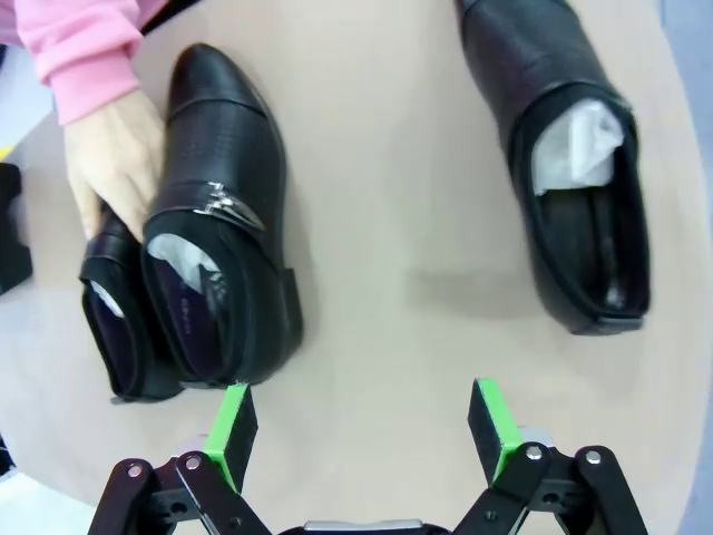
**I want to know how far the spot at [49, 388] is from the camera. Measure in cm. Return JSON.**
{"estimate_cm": 47.4}

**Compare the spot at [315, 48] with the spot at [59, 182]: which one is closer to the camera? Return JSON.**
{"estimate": "spot at [315, 48]"}

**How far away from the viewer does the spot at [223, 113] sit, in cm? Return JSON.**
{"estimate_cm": 26.4}

